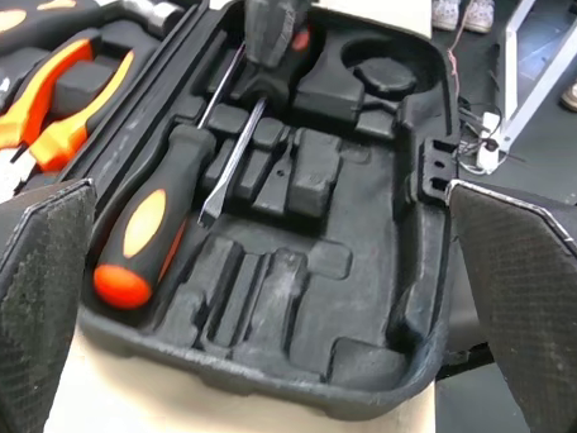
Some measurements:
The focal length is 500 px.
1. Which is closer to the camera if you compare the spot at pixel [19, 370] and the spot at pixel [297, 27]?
The spot at pixel [19, 370]
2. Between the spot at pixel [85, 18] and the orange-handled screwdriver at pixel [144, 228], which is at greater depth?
The spot at pixel [85, 18]
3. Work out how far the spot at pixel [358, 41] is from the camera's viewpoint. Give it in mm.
About 311 millimeters
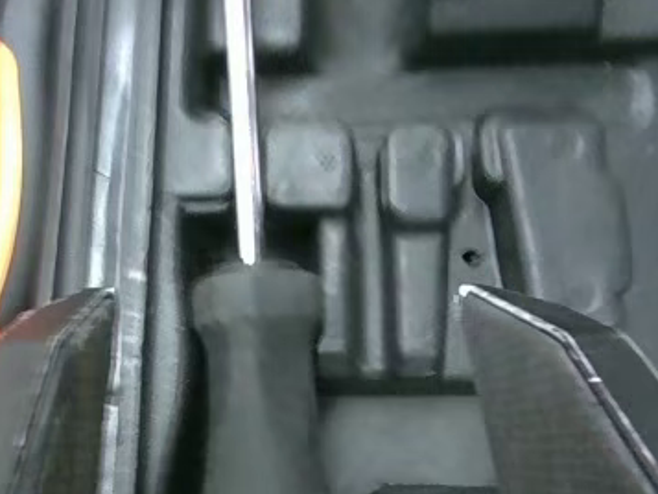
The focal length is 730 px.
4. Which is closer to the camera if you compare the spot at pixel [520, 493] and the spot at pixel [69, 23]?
The spot at pixel [520, 493]
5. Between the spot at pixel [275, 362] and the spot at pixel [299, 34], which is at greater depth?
The spot at pixel [299, 34]
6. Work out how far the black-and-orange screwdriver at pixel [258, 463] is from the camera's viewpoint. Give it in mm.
About 104 millimeters
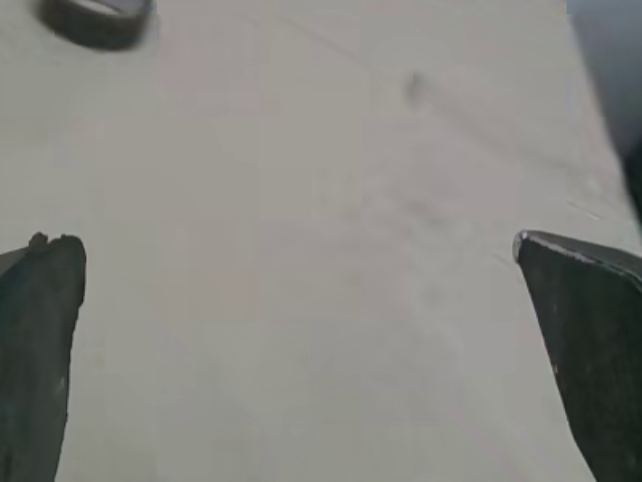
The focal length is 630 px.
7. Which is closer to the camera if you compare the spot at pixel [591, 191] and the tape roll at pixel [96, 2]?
The tape roll at pixel [96, 2]
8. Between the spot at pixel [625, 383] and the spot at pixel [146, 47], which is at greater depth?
The spot at pixel [146, 47]
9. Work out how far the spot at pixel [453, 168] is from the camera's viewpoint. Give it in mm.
About 334 millimeters
